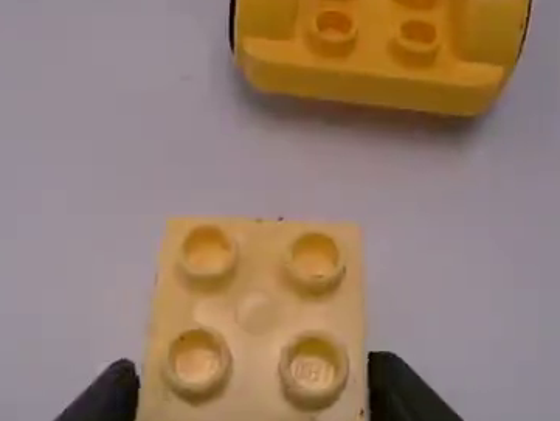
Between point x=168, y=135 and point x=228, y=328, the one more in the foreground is point x=228, y=328.
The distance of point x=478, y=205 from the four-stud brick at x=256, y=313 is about 6 centimeters.
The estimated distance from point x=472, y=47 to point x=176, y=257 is 7 centimeters.
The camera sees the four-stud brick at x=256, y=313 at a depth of 9 centimeters.
